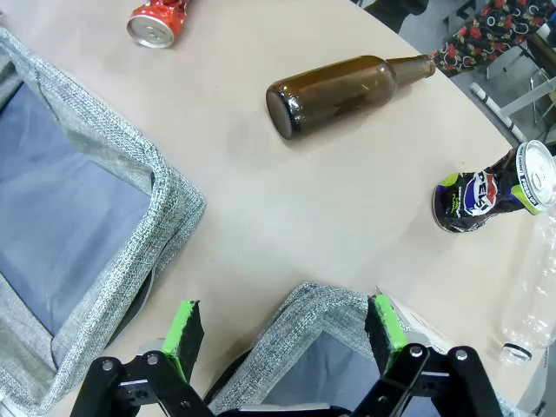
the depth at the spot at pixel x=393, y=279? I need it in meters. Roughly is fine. 0.28
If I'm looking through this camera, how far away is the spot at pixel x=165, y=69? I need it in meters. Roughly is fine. 0.28
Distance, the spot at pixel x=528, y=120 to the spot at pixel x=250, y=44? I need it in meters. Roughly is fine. 2.14
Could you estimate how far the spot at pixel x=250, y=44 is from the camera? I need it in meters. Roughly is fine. 0.29
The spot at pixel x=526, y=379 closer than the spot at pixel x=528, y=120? yes
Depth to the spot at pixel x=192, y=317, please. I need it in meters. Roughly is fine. 0.13
